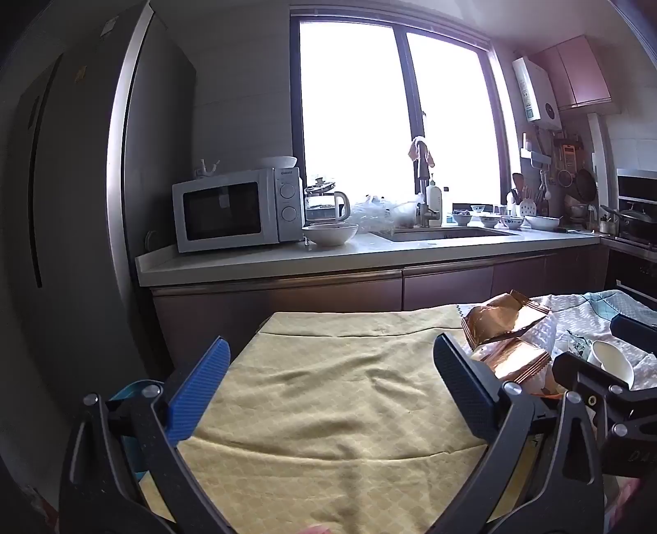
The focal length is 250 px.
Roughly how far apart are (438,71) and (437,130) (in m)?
0.47

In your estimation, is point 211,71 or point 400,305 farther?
point 211,71

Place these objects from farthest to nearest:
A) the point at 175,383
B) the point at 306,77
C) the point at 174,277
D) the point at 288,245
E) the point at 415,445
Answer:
the point at 306,77, the point at 288,245, the point at 174,277, the point at 415,445, the point at 175,383

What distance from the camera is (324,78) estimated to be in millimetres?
1151

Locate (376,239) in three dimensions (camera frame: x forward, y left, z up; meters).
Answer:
(0.866, -0.157, 0.091)

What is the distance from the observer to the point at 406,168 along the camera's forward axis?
1.31m

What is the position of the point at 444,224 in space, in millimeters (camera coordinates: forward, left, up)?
(1230, -598, 216)

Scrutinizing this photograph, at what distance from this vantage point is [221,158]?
1033 millimetres

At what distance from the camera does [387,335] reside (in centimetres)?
39.6

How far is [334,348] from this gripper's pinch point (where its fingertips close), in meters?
0.25

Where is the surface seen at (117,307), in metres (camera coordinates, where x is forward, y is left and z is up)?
(0.500, 0.584, -0.114)

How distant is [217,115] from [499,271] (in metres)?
1.39

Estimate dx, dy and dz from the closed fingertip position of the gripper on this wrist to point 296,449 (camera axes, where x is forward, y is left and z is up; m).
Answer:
(0.058, 0.032, -0.137)

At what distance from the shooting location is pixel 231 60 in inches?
36.49

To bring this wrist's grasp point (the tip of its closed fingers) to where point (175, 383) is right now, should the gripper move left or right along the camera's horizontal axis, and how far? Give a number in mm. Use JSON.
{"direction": "left", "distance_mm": 54}

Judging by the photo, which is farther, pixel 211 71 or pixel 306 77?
pixel 306 77

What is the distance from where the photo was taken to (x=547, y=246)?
29.20 inches

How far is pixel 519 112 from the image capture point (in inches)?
45.36

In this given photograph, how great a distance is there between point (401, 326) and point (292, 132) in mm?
1147

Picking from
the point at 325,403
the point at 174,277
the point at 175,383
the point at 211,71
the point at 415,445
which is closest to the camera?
the point at 175,383

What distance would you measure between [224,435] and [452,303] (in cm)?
70.5

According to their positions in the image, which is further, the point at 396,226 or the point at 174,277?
the point at 396,226

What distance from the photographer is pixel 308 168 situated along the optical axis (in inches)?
49.73

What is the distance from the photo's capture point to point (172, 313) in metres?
0.62

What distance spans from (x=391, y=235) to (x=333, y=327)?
2.465 ft

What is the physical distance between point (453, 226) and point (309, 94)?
1.07 meters

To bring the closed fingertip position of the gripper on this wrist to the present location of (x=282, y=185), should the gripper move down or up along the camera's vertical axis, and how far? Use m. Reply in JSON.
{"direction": "up", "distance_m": 0.295}
